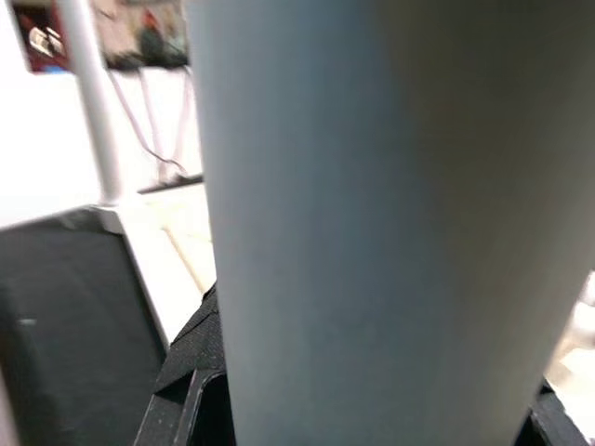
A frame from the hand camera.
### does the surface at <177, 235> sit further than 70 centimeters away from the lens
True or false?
False.

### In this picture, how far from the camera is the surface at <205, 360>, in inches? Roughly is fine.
3 inches.

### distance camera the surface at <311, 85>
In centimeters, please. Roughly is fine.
4 centimeters.

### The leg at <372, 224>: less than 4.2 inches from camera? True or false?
True.

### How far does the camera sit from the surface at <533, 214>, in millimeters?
43 millimeters.

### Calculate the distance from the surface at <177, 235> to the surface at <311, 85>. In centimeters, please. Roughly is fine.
34 centimeters.

